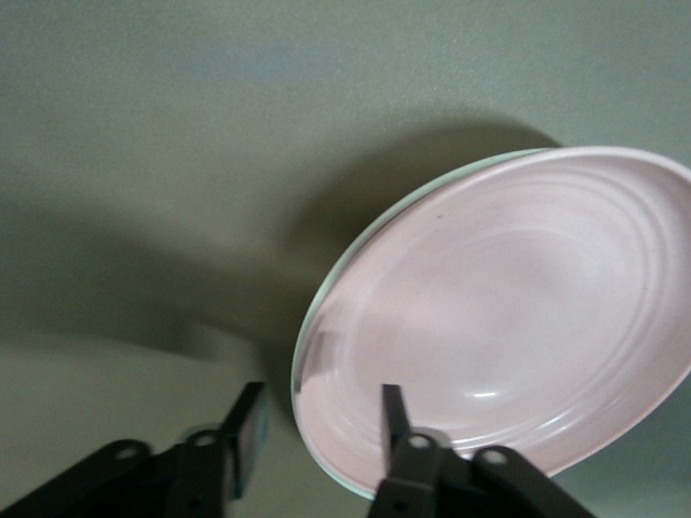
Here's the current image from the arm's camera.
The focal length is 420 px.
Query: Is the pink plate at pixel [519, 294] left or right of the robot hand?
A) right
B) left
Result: A
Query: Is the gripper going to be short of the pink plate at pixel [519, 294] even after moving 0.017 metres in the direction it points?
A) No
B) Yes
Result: B
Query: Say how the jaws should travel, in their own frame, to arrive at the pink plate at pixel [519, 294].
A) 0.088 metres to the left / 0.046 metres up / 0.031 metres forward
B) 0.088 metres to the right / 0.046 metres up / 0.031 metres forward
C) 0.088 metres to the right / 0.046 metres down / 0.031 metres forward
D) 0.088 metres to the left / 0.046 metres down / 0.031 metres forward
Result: B
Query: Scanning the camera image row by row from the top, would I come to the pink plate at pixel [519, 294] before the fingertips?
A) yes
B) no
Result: A
